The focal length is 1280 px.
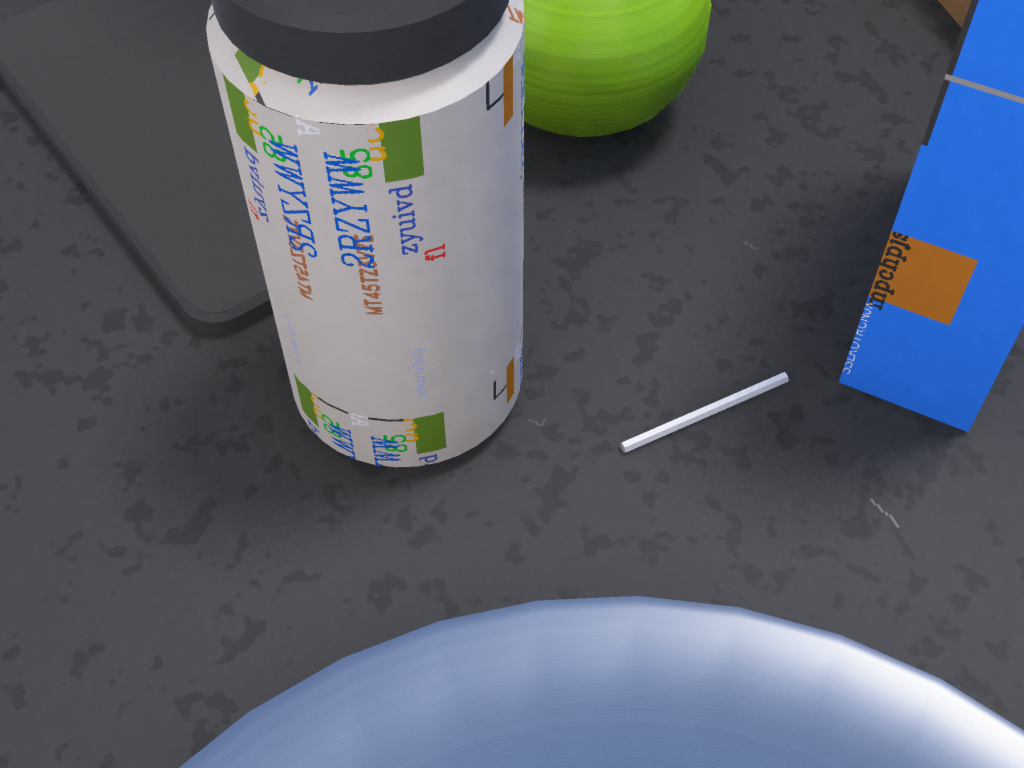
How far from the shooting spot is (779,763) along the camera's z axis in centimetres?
26.8

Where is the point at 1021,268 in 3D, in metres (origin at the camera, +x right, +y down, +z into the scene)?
(0.112, -0.025, 0.281)

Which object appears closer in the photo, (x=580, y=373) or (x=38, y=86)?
(x=580, y=373)

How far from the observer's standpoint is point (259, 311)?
349mm

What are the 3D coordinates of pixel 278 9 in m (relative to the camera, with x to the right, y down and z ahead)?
(-0.039, -0.062, 0.214)

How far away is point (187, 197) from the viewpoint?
0.37 metres

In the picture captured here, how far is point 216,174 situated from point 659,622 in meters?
0.19

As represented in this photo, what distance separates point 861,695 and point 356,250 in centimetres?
14.0

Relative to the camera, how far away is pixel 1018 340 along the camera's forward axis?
348 mm

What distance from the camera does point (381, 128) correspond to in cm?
22.7

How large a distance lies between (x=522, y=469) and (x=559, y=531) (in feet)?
0.07

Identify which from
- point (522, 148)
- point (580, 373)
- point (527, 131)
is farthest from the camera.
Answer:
point (527, 131)

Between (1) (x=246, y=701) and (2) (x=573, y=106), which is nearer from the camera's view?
(1) (x=246, y=701)

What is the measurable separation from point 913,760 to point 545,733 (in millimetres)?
76

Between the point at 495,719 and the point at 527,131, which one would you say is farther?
the point at 527,131

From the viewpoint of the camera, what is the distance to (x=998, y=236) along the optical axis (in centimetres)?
27.8

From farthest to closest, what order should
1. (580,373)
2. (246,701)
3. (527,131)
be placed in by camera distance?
(527,131)
(580,373)
(246,701)

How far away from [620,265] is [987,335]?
105 mm

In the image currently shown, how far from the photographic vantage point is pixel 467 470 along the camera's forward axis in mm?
324

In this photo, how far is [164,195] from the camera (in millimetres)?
369

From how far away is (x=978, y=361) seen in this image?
0.31 metres

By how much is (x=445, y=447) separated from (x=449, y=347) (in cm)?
3.9

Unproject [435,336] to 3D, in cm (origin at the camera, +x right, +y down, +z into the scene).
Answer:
(-1.7, -1.0, 27.8)
